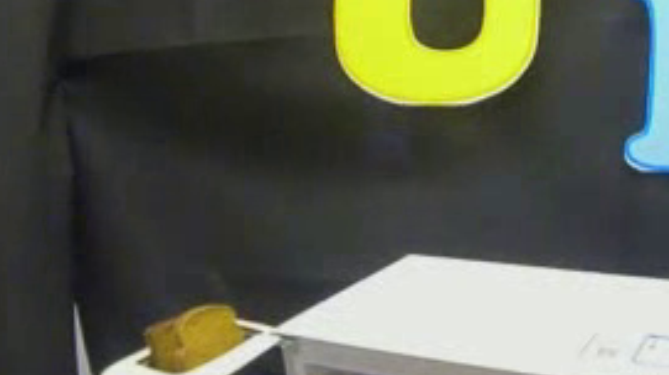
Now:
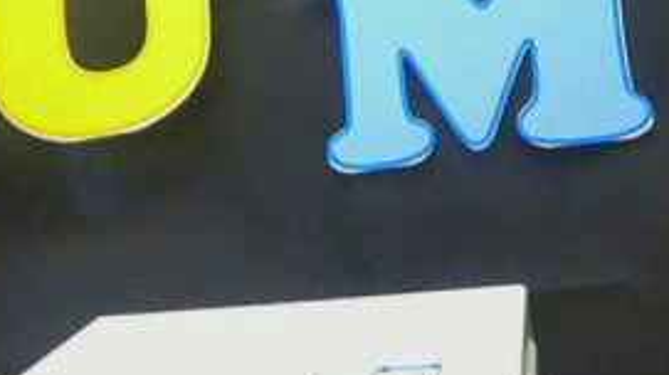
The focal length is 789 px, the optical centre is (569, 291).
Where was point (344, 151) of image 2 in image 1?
[639, 151]
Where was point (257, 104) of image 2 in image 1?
[568, 99]
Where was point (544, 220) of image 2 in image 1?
out of view
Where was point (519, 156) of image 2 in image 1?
out of view
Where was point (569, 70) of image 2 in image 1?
out of view
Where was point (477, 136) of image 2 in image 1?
out of view
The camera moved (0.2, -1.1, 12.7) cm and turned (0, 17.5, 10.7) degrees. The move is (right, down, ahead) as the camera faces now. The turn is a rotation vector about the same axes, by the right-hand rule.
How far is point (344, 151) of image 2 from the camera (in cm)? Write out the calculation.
Same point in image 1: (639, 151)
Lens distortion: too large to triangulate
Depth by eye ≈ 80.3 cm
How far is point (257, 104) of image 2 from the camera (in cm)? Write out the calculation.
Same point in image 1: (568, 99)
Lens distortion: too large to triangulate
Depth by eye ≈ 77.6 cm
